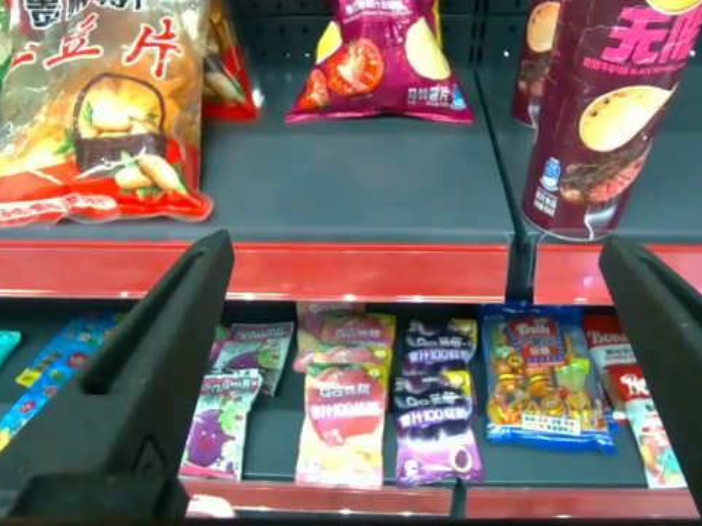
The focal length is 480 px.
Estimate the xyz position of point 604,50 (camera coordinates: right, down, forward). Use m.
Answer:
(0.125, -0.105, 0.228)

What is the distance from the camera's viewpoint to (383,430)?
64.1 cm

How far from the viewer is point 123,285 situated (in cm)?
33.8

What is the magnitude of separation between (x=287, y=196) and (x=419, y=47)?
0.17 metres

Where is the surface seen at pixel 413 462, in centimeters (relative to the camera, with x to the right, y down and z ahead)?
(7.9, 25.6, 60.3)

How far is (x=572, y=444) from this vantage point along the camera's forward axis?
0.59 meters

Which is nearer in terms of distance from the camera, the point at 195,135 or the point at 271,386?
the point at 195,135

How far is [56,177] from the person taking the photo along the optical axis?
33.7cm

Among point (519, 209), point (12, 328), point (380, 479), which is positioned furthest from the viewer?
point (12, 328)

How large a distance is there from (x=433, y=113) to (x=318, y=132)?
104mm

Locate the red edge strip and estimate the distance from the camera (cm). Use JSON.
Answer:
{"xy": [354, 271], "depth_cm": 30.8}

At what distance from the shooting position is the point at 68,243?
0.34 meters

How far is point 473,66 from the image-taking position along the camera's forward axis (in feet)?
1.67

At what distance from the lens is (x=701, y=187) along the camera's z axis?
0.32 metres

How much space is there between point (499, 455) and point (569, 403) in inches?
4.68

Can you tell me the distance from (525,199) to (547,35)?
145 mm

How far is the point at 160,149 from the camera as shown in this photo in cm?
33.0

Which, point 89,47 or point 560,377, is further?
point 560,377
